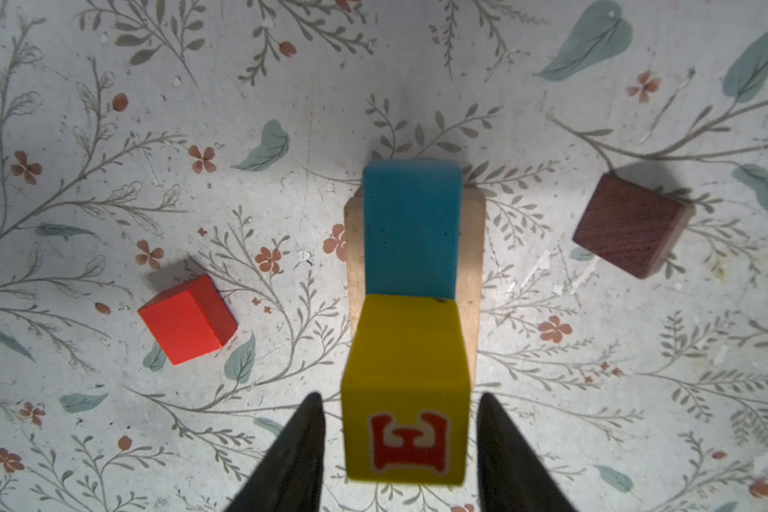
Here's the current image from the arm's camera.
The real width of the yellow cube at [406, 385] is roughly one inch.
Of the yellow cube at [406, 385] and the red cube at [187, 316], the camera is farther from the red cube.
